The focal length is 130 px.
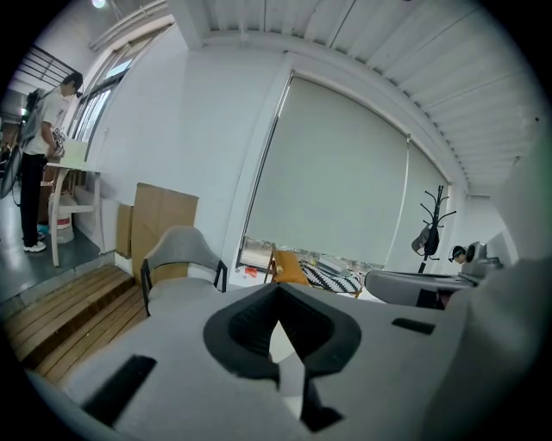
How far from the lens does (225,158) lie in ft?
2.786

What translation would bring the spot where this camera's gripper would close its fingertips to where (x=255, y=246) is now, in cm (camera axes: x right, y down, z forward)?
(-20.8, 20.4, 114.0)

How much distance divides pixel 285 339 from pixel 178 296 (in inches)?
25.87

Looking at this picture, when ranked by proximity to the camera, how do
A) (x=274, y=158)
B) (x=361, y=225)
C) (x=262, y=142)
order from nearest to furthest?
(x=262, y=142)
(x=274, y=158)
(x=361, y=225)

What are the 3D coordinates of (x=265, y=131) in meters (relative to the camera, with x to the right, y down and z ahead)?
(-0.079, -0.643, 0.827)

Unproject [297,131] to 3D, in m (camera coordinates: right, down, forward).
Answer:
(0.199, -0.820, 1.049)

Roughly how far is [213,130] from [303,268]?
3.913 ft

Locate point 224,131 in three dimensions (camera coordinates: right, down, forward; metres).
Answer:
(-0.383, -0.666, 0.821)

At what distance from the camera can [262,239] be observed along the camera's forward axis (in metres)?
1.137

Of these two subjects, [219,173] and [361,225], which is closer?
[219,173]

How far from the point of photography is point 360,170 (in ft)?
3.741

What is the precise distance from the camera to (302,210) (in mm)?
1139

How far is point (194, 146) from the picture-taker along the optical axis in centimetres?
81.1

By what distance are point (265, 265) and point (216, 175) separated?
933 mm

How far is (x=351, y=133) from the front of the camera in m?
1.083

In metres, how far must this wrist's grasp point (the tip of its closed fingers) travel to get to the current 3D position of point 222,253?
0.911

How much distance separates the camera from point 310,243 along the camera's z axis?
1.182 meters

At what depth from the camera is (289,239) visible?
1.158 meters

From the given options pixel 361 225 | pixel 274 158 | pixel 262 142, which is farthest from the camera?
pixel 361 225

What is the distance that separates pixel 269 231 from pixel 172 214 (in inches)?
31.17

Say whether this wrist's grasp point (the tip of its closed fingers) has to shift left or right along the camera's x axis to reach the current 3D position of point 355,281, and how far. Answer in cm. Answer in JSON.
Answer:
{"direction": "right", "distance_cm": 49.7}

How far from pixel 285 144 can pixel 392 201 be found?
135.6cm

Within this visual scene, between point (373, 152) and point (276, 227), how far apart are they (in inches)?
52.68

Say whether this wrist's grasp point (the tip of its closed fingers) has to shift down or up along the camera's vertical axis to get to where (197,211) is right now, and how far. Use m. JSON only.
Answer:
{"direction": "up", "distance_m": 0.121}

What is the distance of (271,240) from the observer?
114.5 centimetres

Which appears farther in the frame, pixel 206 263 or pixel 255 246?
pixel 255 246
